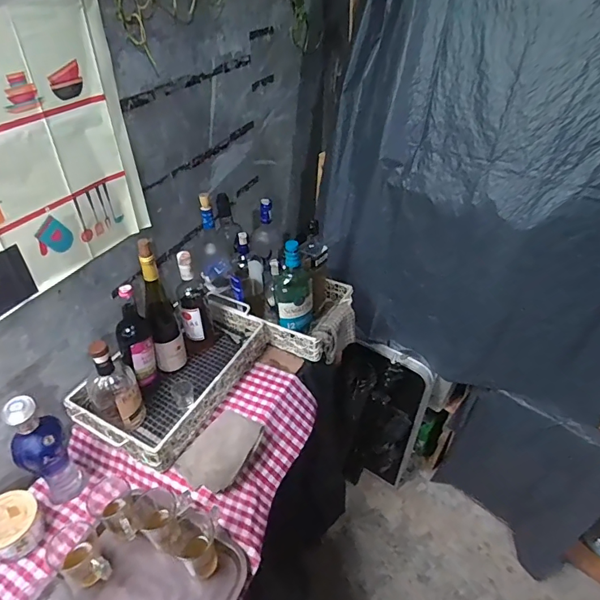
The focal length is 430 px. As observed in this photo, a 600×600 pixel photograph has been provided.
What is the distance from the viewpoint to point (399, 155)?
1025 millimetres

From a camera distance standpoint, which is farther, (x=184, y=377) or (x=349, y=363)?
(x=349, y=363)

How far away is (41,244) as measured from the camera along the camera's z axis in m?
0.735

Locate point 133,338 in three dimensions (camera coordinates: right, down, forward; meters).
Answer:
(-0.342, 0.079, 0.880)

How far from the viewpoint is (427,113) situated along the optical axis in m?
0.958

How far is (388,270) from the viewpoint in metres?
1.184

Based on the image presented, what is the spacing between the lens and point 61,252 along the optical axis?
0.772 meters

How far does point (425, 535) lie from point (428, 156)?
1.189 metres

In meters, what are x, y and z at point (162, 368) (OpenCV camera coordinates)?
(-0.322, 0.158, 1.002)

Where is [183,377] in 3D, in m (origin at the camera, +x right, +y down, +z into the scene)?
(-0.274, 0.180, 1.007)

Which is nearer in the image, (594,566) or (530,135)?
(530,135)

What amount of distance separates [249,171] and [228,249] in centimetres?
27.2

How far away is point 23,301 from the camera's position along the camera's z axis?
737mm

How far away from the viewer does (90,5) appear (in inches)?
26.56

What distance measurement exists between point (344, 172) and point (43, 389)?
34.00 inches

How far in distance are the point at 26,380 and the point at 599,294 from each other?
45.41 inches

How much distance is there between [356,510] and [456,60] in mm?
1341

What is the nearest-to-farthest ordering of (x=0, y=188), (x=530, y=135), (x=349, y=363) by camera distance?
(x=0, y=188)
(x=530, y=135)
(x=349, y=363)

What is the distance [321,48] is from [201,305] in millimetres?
976

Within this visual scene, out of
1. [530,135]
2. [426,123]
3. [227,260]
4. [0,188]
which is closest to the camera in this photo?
[0,188]

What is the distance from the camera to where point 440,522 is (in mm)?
1492

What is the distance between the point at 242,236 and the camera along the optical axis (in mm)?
1032

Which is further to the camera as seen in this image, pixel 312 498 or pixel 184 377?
pixel 312 498
